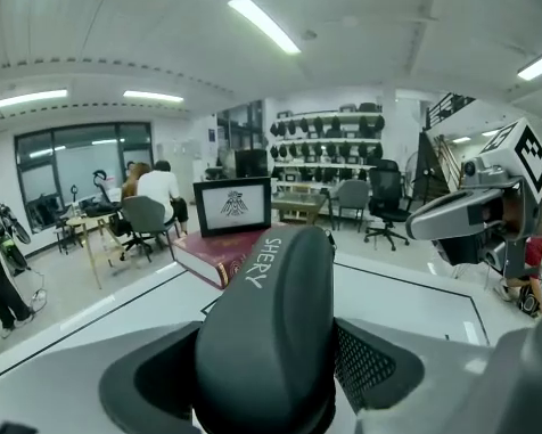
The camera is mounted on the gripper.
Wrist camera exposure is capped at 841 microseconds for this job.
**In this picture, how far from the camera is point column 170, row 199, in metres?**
The camera is 1.91 metres from point column 170, row 199.

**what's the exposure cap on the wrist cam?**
The exposure is capped at 841 microseconds.

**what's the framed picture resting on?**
The framed picture is on a thick red book.

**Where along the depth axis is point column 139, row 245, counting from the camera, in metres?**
It's roughly 2.20 metres from the lens.

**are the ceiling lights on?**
Yes, they're on.

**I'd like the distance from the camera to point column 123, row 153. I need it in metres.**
Around 3.61 metres.

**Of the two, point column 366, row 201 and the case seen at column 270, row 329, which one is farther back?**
It's point column 366, row 201.

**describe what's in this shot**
A wide-angle view of a bright lab shows a dark gripper part in front of a white table with a book and a framed picture, a robot arm on the right, and people seated in the background.

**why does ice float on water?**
Ice floats because it's less dense than liquid water.

